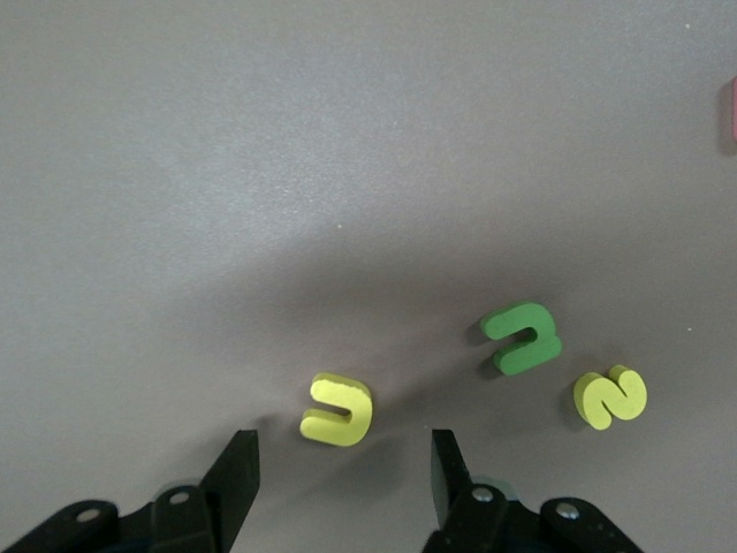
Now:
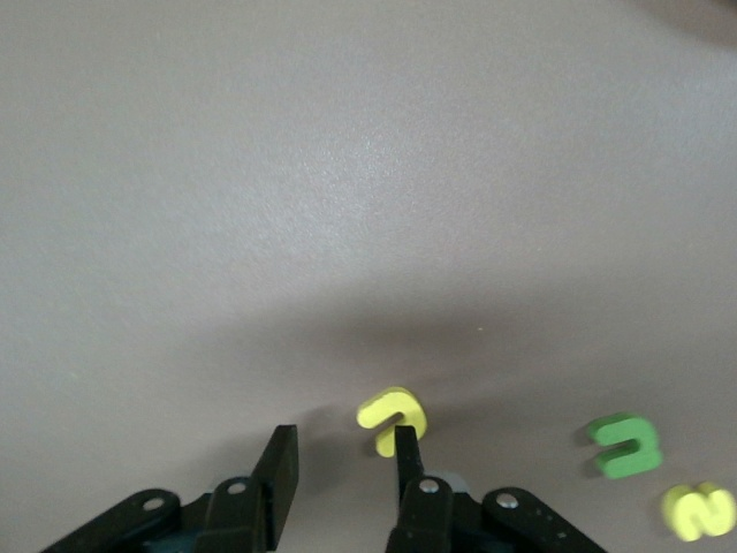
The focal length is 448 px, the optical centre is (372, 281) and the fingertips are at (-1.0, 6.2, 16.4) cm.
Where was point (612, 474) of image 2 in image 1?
[510, 369]
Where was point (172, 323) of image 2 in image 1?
out of view
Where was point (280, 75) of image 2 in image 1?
out of view
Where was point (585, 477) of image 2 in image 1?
[485, 379]
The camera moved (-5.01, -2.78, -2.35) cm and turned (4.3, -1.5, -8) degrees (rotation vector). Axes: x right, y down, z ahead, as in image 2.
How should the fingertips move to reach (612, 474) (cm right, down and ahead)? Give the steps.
In image 1: (510, 369)
Lens distortion: small
Corrected for the turn = (510, 369) rotated by (-4.3, 1.5, 8) degrees = (509, 425)
Disparity in x = 509 - 612 = -103 px
Pixels from centre = 509 - 372 = 137 px
Depth = (focal length · move right - pixels from centre · move ahead) / disparity = (448 · (-5.01) - 137 · (-2.35)) / (-103) = (-2244.48 - (-321.95)) / (-103) = -1922.53 / (-103) = 18.7 cm
Right of the camera ≈ 10.2 cm
Down from the camera ≈ 8.1 cm
Offset = (right, down, depth) - fingertips = (10.2, 8.1, 18.7) - (-1.0, 6.2, 16.4) = (11.2, 1.9, 2.3) cm
Between the fingers? no
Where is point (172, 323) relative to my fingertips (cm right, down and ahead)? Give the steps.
In image 1: out of view, so can't triangulate
Depth ≈ 18.4 cm
Right of the camera = (x - centre x) · depth / focal length = (172 - 372) · 18.4 / 448 = -8.2 cm
Down from the camera = (y - centre y) · depth / focal length = (323 - 281) · 18.4 / 448 = 1.7 cm
Offset = (right, down, depth) - fingertips = (-8.2, 1.7, 18.4) - (-1.0, 6.2, 16.4) = (-7.2, -4.5, 2.0) cm
Between the fingers? no
